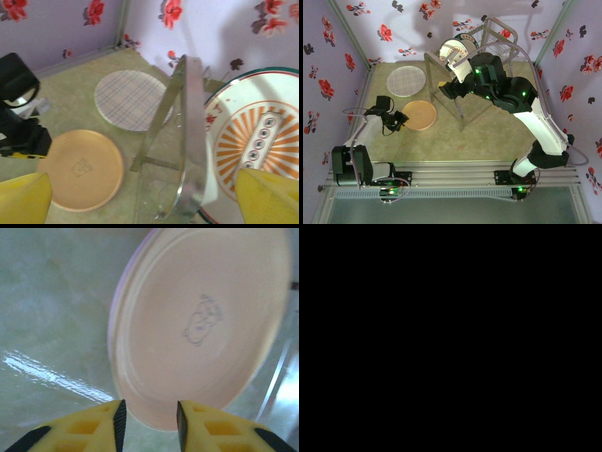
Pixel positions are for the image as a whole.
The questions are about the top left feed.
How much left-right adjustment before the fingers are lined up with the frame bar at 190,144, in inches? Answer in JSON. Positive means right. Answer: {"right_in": 1.6}
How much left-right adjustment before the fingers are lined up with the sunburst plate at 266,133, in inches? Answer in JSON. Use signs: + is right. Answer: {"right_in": 5.1}
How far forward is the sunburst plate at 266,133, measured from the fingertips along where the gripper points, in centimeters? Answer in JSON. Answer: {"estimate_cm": 12.5}
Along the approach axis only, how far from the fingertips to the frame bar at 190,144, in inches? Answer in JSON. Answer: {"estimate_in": 3.5}
